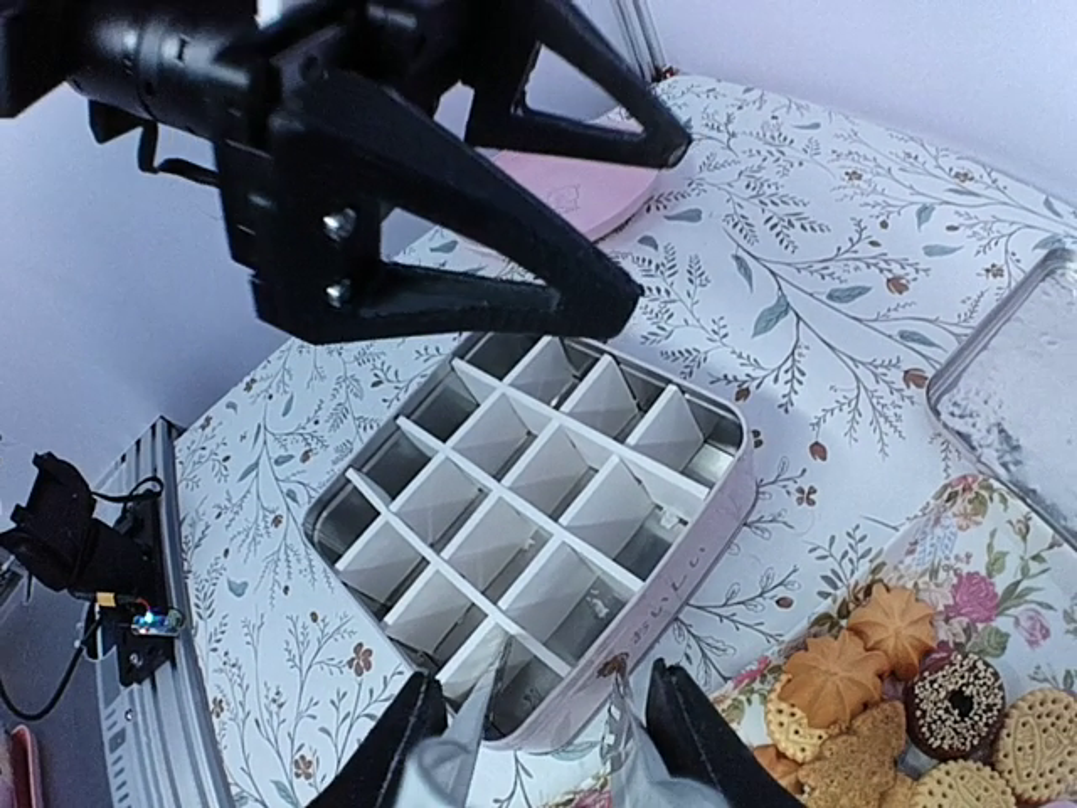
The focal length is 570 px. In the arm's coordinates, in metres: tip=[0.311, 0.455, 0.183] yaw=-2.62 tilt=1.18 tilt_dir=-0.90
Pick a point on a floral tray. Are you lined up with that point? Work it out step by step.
Floral tray: pixel (978, 556)
Where the gripper would land, going straight down: (685, 754)
Gap right in the image ≈ 0.151 m
Gap up in the image ≈ 0.055 m
Image right, in the arm's axes = (cos(yaw), sin(yaw)) = (cos(-2.62), sin(-2.62)) = (-0.867, -0.498)
Image up, in the arm's axes = (-sin(yaw), cos(yaw)) = (0.498, -0.867)
Move = gap right × image right + gap up × image up = 0.151 × (-0.867, -0.498) + 0.055 × (0.498, -0.867) = (-0.104, -0.123) m
New position = tip + move = (0.311, 0.455) + (-0.104, -0.123) = (0.207, 0.332) m
Length of the move = √((-0.104)² + (-0.123)²) = 0.161 m
Lined up (within 0.02 m)? 0.161 ≥ 0.02, so no
